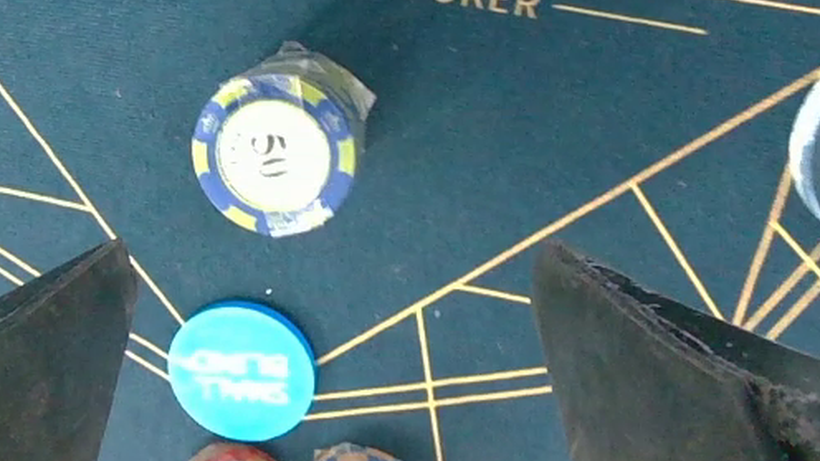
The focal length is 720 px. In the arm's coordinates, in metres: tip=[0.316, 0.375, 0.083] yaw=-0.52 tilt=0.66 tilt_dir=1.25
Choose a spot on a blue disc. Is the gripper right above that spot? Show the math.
Blue disc: at (242, 365)
Spot straight below the gripper: (368, 172)
Offset right in the picture ≈ -0.041 m
Offset up in the picture ≈ -0.066 m
Picture right, in the arm's axes = (cos(yaw), sin(yaw)) = (cos(-0.52), sin(-0.52)) = (0.868, -0.497)
Picture up, in the arm's axes = (-sin(yaw), cos(yaw)) = (0.497, 0.868)
Move = offset right * picture right + offset up * picture up = -0.041 * (0.868, -0.497) + (-0.066) * (0.497, 0.868) = (-0.068, -0.037) m
New position = tip + move = (0.316, 0.375) + (-0.068, -0.037) = (0.248, 0.338) m
Distance to move = sqrt((-0.068)^2 + (-0.037)^2) = 0.077 m
Lined up (within 0.02 m)? 0.077 >= 0.02, so no
